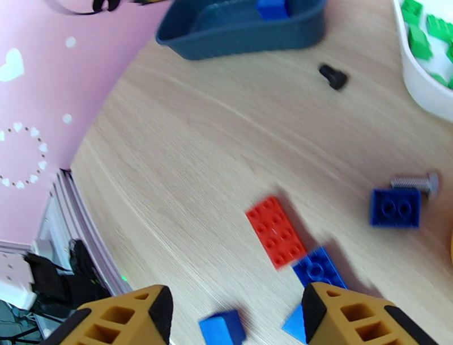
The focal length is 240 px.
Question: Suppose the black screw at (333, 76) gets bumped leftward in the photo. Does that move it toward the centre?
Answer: yes

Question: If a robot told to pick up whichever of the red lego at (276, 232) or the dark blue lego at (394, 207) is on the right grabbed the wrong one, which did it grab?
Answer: the red lego

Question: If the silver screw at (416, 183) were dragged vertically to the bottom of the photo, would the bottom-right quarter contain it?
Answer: yes

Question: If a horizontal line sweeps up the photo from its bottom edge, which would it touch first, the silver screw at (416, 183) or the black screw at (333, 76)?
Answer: the silver screw

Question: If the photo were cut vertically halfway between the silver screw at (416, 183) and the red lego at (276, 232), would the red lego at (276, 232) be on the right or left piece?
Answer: left

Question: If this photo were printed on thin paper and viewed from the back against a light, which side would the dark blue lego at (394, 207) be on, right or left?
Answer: left

